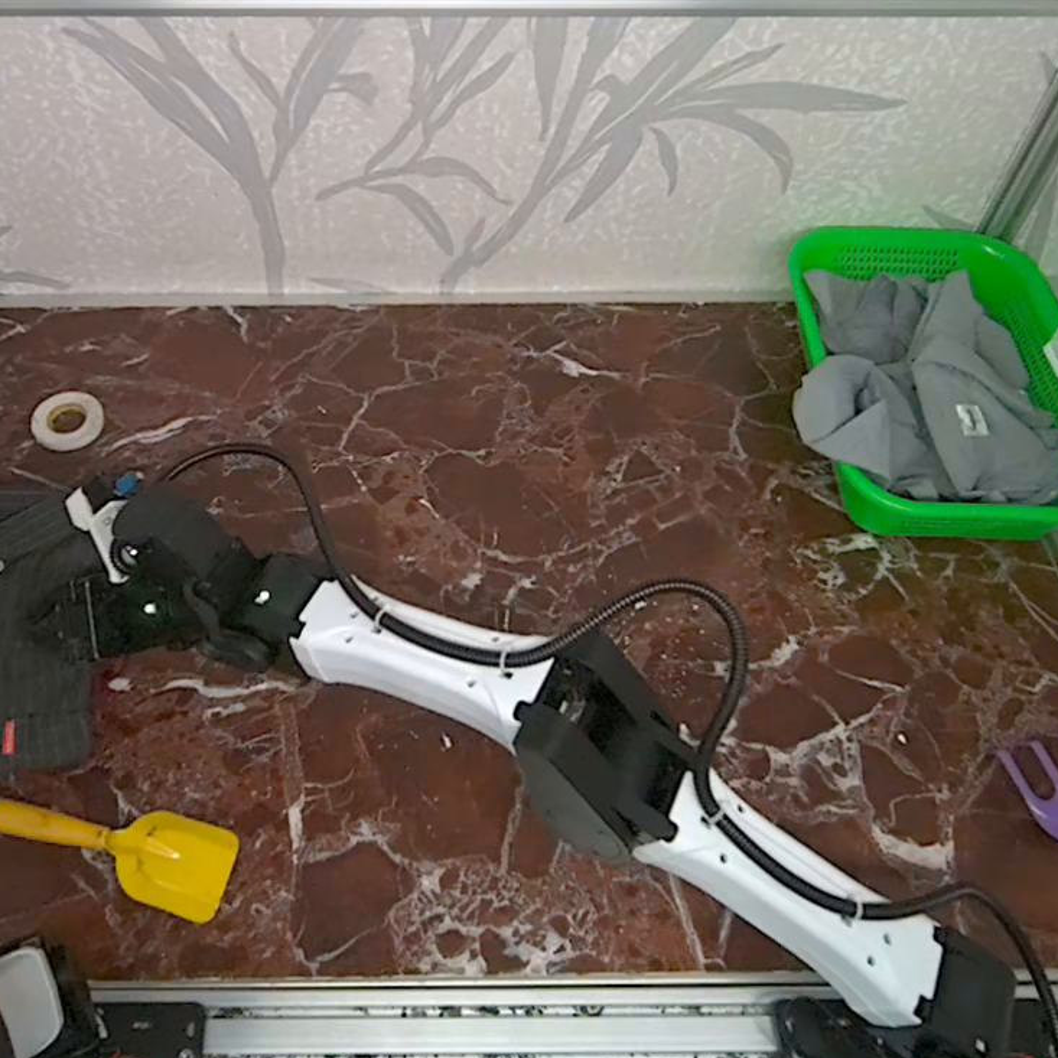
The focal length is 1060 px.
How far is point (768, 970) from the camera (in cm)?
79.7
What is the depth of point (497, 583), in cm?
101.5
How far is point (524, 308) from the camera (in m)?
1.255
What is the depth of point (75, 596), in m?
0.825
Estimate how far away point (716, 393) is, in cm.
117.5
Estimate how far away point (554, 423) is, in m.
1.140
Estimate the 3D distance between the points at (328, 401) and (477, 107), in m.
0.349
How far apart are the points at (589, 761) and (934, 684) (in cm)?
48.2
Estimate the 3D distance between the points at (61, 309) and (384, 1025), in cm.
83.0
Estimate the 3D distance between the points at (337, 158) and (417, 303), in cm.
20.6
